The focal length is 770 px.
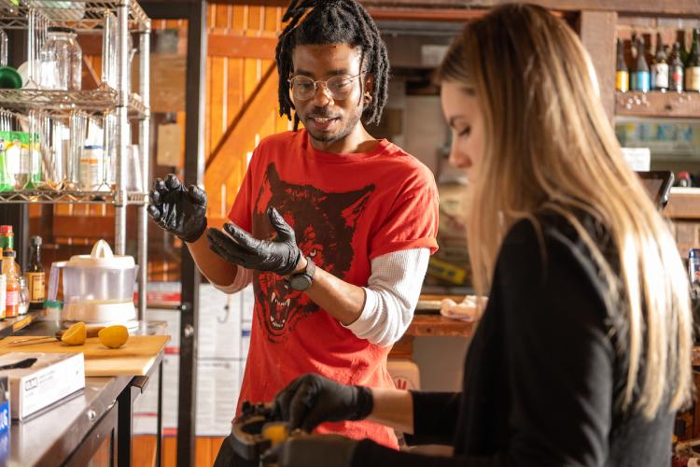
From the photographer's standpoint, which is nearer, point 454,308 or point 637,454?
point 637,454

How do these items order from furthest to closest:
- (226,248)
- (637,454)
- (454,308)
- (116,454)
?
(454,308)
(116,454)
(226,248)
(637,454)

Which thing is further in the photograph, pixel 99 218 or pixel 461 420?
pixel 99 218

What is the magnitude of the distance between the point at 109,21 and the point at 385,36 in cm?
212

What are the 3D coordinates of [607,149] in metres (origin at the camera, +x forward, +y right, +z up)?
(1.00, 0.34, 0.11)

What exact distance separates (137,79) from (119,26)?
47.1 inches

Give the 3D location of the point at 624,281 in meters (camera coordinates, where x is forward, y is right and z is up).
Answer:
(0.90, 0.32, -0.06)

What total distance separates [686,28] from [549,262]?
364cm

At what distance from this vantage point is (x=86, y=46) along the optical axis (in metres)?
3.69

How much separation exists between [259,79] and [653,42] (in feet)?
6.76

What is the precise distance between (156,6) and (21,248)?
119 cm

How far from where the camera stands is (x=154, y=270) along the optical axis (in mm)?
3805

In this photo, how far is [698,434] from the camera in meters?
3.69

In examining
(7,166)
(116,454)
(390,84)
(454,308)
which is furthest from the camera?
(390,84)

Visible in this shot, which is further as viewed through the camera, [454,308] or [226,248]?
[454,308]

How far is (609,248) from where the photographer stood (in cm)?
91

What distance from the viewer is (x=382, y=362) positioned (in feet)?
5.98

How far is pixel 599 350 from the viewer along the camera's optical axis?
865mm

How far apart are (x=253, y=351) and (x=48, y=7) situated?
150 cm

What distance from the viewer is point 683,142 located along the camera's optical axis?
13.8 ft

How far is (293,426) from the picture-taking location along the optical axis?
116cm

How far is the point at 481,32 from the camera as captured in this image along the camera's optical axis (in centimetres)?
104

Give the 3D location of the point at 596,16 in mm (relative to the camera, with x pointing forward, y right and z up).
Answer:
(3662, 1180, 1038)
